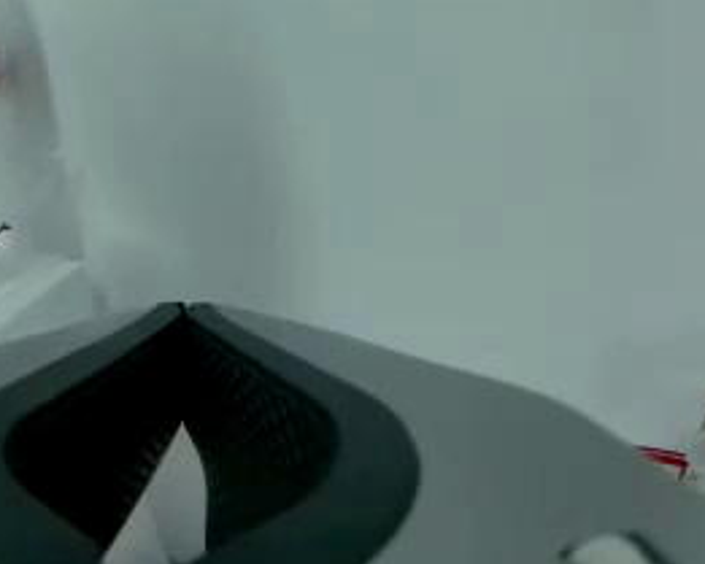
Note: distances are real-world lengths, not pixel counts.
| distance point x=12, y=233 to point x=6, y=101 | 16.8 cm |
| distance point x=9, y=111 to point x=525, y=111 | 54.9 cm |
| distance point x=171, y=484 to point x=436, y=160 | 62.3 cm |
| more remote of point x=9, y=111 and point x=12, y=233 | Point x=12, y=233 |
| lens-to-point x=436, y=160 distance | 44.5 cm |
